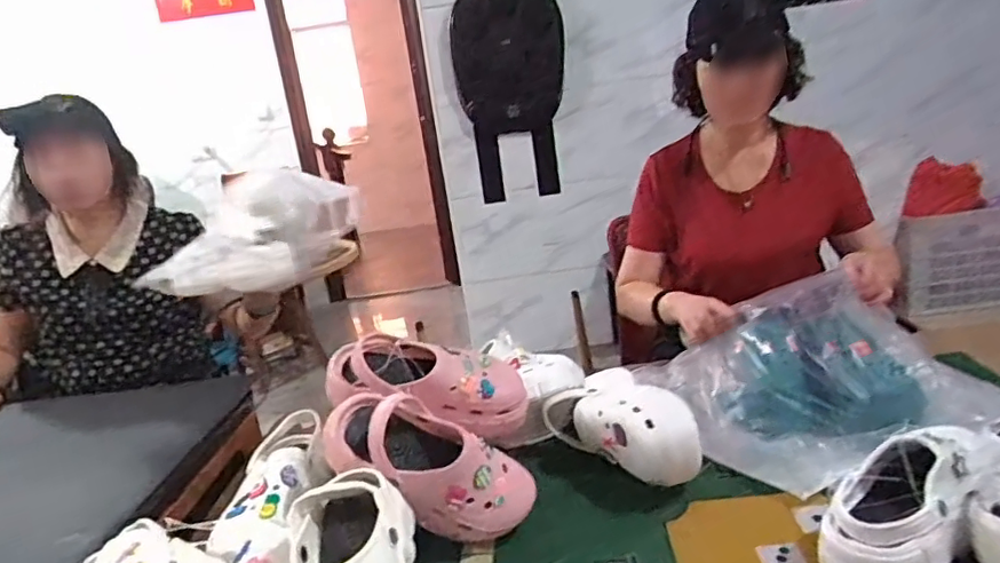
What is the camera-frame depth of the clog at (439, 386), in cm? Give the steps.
Edges: (328, 362), (529, 406)
Physical size parallel to the image plane ≈ 26.6 cm
Apparent size = √((529 − 328)² + (406 − 362)²) = 206 px
Focal length ≈ 640 px
Distance = focal length × physical size ÷ apparent size = 640 × 26.6 ÷ 206 = 82.6 cm
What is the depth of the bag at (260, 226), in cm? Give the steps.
Edges: (135, 285), (357, 189)
Physical size parallel to the image plane ≈ 41.1 cm
Apparent size = √((357 − 135)² + (285 − 189)²) = 242 px
Distance = focal length × physical size ÷ apparent size = 640 × 41.1 ÷ 242 = 108.7 cm
